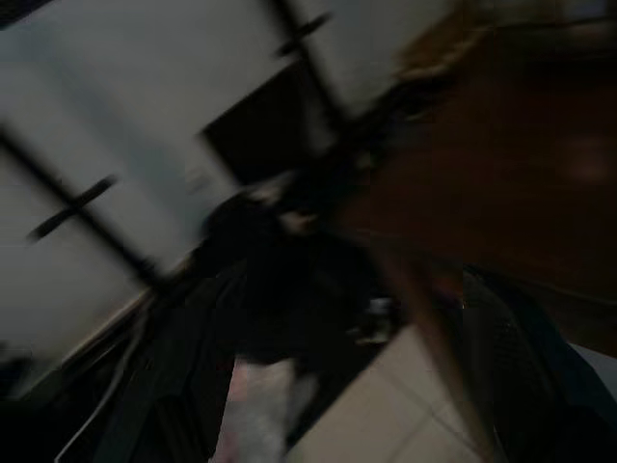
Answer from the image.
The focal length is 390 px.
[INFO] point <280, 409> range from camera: 97.6 cm
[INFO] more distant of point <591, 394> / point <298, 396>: Point <298, 396>
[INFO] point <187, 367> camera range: 7.4 cm
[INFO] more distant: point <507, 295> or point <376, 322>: Point <376, 322>
